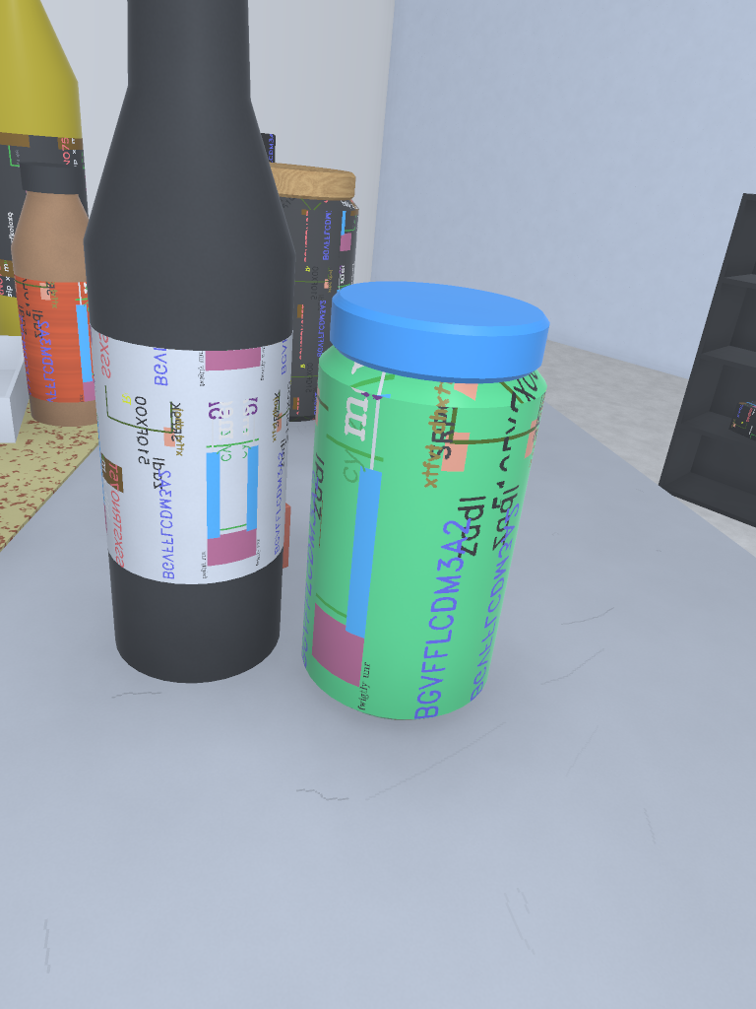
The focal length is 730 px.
Along the viewing direction, how far away is the bottle at pixel (54, 296)? A rough figure will do. Tell me briefly.
Estimated at 40 centimetres.
Along the viewing direction, how far away is the spot at (176, 578)? A rough figure will do. Tell me briefly.
Estimated at 23 centimetres.
Along the viewing direction, how far away is the jar at pixel (417, 491)? A rough figure will do. Tell me briefly.
Estimated at 20 centimetres.
